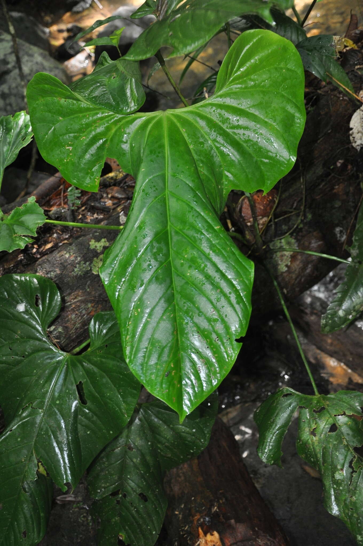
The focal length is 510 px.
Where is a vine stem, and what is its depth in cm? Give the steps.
Location: (293, 330)
Edge pixels: (264, 264), (318, 394)
Apparent size = sqrt((318 - 264)^2 + (394 - 264)^2) = 141 px
Actual size ≈ 18.2 cm
Distance from the camera = focal length * actual size / apparent size = 510 * 18.2 / 141 = 65.8 cm
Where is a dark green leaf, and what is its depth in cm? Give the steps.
Location: (184, 208)
Edge pixels: (162, 399), (244, 33)
Apparent size = sqrt((244 - 162)^2 + (399 - 33)^2) = 375 px
Actual size ≈ 34.3 cm
Distance from the camera = focal length * actual size / apparent size = 510 * 34.3 / 375 = 46.6 cm
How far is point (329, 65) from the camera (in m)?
0.591
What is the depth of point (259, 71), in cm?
46.1
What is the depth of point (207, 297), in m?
0.451
